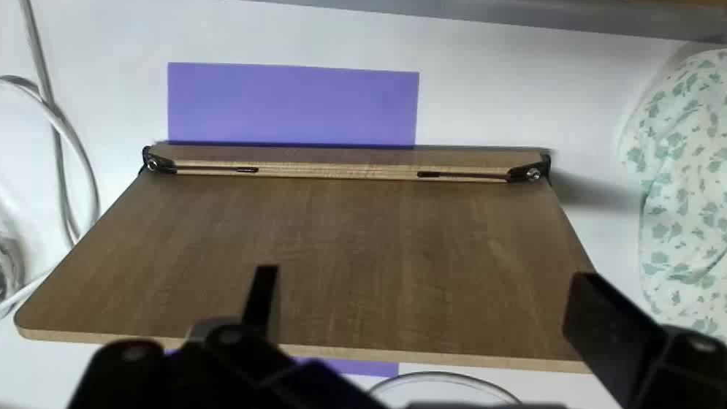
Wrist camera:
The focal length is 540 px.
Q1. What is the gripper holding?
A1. The gripper doesn't appear to be holding anything.

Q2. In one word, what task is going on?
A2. Unclear

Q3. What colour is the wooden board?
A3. The wooden board is brown.

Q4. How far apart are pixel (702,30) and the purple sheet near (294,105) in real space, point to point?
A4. 393 mm

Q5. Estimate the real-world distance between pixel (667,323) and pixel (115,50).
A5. 617 mm

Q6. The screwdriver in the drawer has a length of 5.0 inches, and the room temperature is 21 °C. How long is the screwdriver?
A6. 5.0 inches

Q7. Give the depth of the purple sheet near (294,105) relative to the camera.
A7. 551 mm

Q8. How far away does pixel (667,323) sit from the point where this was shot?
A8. 541 mm

